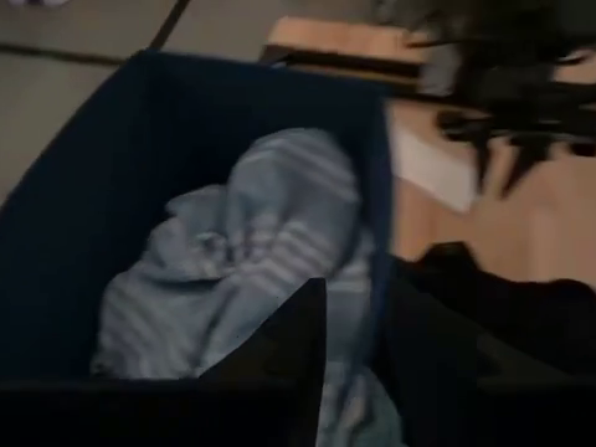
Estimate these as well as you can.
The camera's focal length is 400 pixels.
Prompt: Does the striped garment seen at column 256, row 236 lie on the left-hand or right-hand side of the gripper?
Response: Left.

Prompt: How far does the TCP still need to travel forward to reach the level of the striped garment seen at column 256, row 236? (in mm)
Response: 259 millimeters.

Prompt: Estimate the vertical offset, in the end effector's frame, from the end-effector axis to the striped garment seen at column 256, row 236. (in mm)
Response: Down 84 millimeters.

